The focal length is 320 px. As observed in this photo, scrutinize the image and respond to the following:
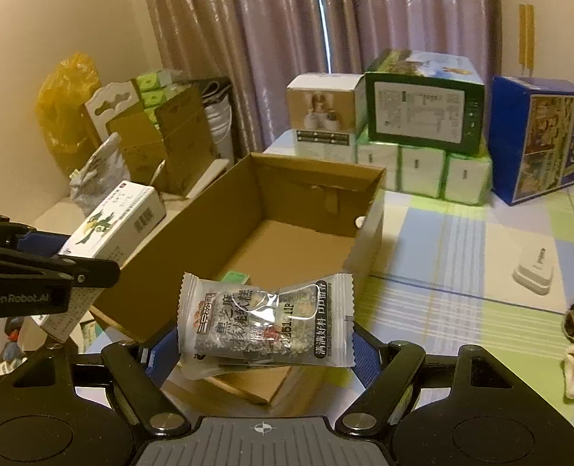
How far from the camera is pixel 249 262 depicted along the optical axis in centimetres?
49.6

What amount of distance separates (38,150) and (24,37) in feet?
1.976

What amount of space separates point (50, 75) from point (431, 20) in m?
1.775

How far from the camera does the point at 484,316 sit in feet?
1.202

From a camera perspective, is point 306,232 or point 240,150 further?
point 240,150

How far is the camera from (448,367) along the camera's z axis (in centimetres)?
8.1

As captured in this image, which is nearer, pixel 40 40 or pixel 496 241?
pixel 496 241

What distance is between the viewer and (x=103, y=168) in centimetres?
105.8

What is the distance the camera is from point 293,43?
144.6 cm

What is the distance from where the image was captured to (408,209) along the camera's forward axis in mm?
555

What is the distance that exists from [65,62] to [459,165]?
65.78 inches

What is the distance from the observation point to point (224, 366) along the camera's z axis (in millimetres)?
124

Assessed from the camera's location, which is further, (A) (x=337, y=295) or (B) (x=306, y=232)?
(B) (x=306, y=232)

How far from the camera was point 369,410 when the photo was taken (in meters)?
0.061

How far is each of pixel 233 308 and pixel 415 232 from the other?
0.441 m

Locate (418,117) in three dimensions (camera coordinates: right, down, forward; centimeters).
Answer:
(22.2, -19.4, 49.6)

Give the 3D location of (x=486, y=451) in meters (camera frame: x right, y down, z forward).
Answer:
(0.038, 0.039, 0.042)
